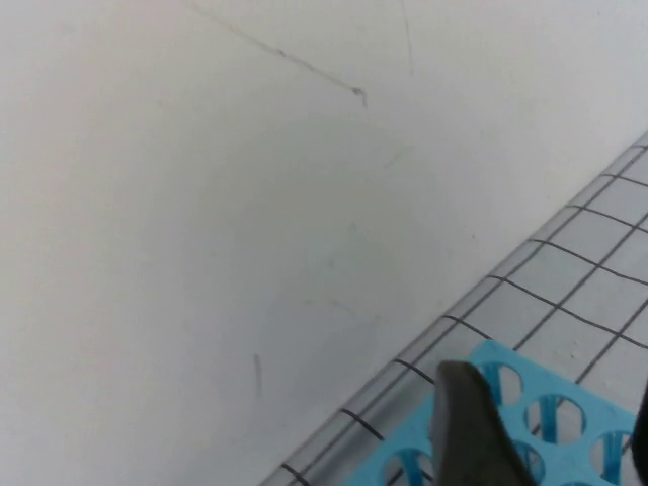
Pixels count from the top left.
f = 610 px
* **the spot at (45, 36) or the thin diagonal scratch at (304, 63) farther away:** The thin diagonal scratch at (304, 63)
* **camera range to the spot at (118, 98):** 23 cm
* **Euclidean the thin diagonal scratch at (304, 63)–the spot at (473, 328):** 21 cm
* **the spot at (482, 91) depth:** 36 cm
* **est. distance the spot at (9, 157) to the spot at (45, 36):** 4 cm
